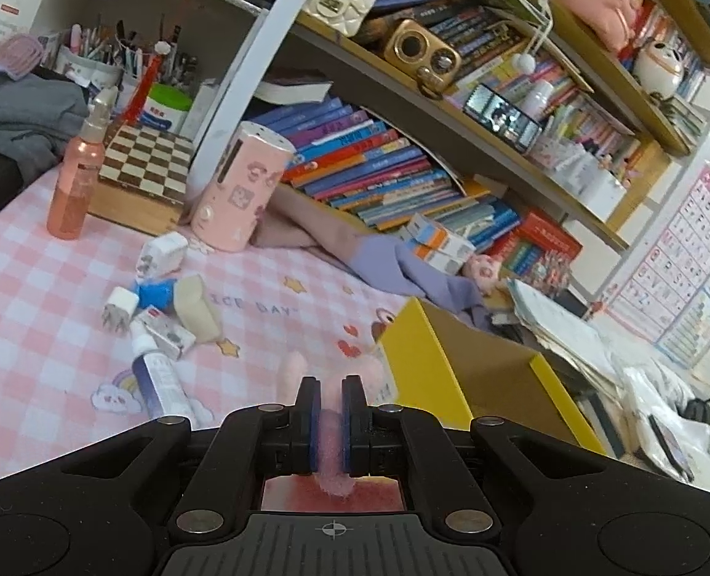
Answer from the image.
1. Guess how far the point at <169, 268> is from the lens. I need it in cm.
About 48.2 centimetres
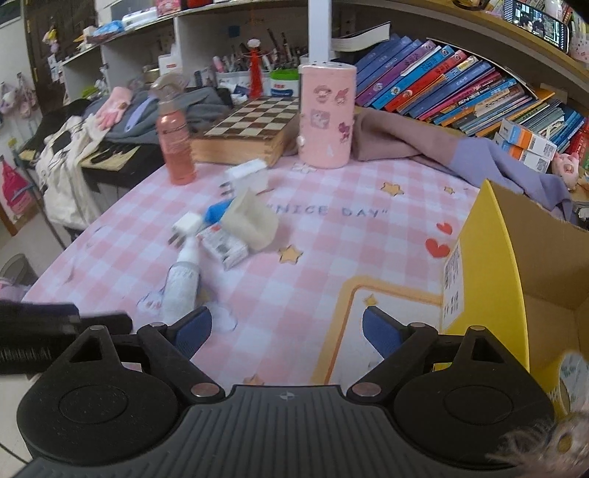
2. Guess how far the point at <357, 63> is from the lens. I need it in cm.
About 49.4 centimetres
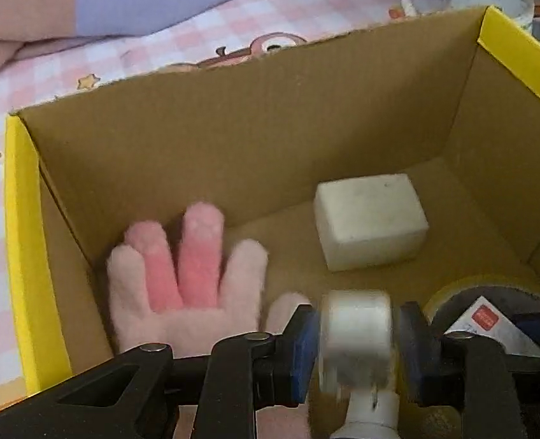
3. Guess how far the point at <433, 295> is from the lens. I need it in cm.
About 23.9 centimetres
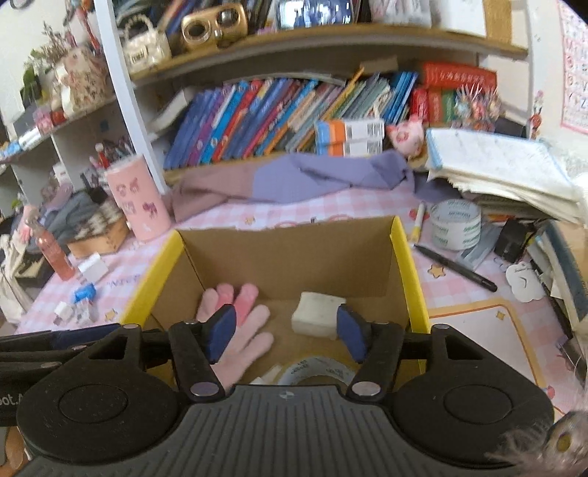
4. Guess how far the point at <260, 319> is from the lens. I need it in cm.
About 30.9 centimetres
